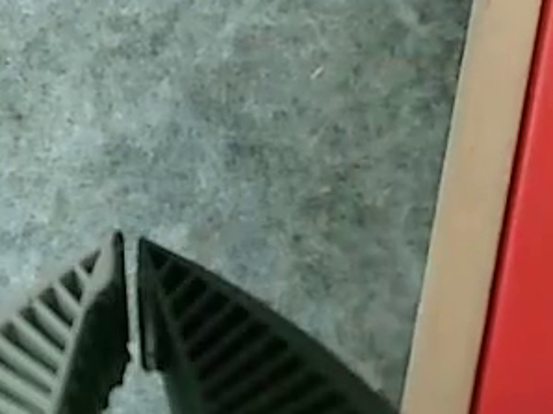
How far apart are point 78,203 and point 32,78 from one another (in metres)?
0.025

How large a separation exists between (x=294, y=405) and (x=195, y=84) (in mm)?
76

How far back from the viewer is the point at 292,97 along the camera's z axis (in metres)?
0.154

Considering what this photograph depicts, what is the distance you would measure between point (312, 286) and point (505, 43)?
0.182 ft

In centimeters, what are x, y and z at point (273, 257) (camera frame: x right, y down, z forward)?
(-0.1, 0.9, 15.5)

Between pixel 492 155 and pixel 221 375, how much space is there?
0.243 feet

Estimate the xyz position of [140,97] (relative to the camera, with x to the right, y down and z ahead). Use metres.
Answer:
(-0.025, -0.020, 0.154)

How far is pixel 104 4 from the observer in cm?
15.3

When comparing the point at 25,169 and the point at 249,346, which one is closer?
the point at 249,346

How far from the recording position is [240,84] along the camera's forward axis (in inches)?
6.05

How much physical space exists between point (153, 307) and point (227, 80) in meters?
0.053

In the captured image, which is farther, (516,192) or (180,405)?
(516,192)

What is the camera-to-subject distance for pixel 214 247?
0.508ft

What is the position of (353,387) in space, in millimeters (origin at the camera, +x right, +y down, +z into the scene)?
(9, 20, 97)

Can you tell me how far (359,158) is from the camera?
0.507 ft

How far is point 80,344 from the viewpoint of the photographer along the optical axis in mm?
102

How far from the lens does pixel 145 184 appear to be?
0.154 meters

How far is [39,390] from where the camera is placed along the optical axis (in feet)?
0.308

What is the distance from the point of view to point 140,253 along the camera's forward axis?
4.97 inches

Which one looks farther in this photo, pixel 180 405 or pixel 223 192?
pixel 223 192

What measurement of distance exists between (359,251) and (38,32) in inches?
2.85
